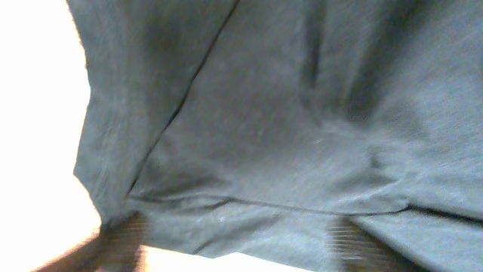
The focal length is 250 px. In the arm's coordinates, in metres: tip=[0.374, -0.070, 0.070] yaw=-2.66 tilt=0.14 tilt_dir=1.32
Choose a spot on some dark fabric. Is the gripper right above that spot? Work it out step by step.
Dark fabric: pixel (284, 116)
Going straight down, the gripper lands at: (252, 125)
Error right in the image ~ 0.020 m
Error up in the image ~ 0.008 m
Image right, in the arm's axes = (cos(yaw), sin(yaw)) = (cos(-2.66), sin(-2.66)) = (-0.886, -0.463)
Image up, in the arm's axes = (-sin(yaw), cos(yaw)) = (0.463, -0.886)
Move = error right * image right + error up * image up = 0.020 * (-0.886, -0.463) + 0.008 * (0.463, -0.886) = (-0.014, -0.016) m
Target = tip + move = (0.374, -0.070) + (-0.014, -0.016) = (0.360, -0.086) m
Length of the move = sqrt((-0.014)**2 + (-0.016)**2) = 0.021 m
Lined up (within 0.02 m)? 0.021 >= 0.02, so no
